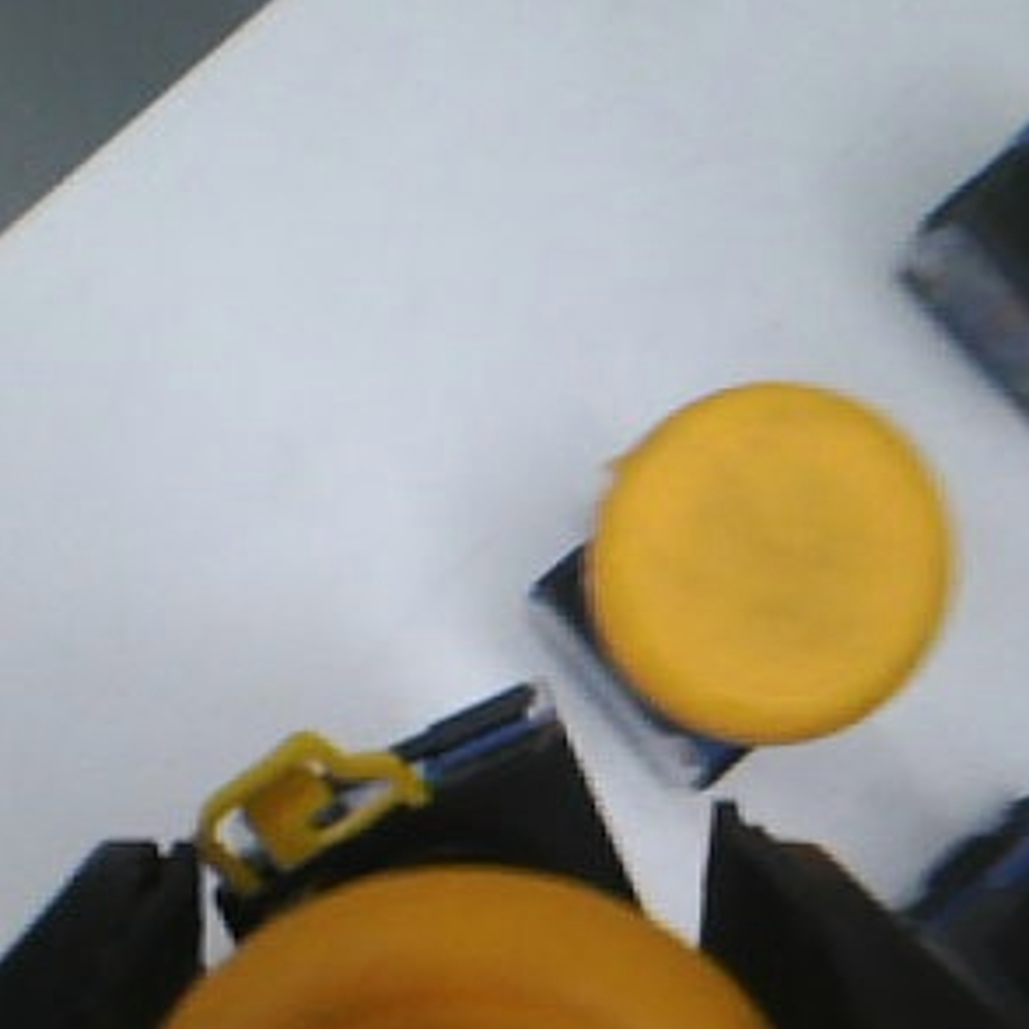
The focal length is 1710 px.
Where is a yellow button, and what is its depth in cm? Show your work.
Location: (768, 568)
Edge pixels: (641, 693), (901, 434)
Span in pixels = sqrt((901 - 641)^2 + (693 - 434)^2) = 367 px
Real span: about 3.8 cm
Distance = focal length * real span / span in pixels = 1710 * 3.8 / 367 = 17.7 cm
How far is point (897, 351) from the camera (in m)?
0.255
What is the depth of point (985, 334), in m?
0.245
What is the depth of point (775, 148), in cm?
25.8
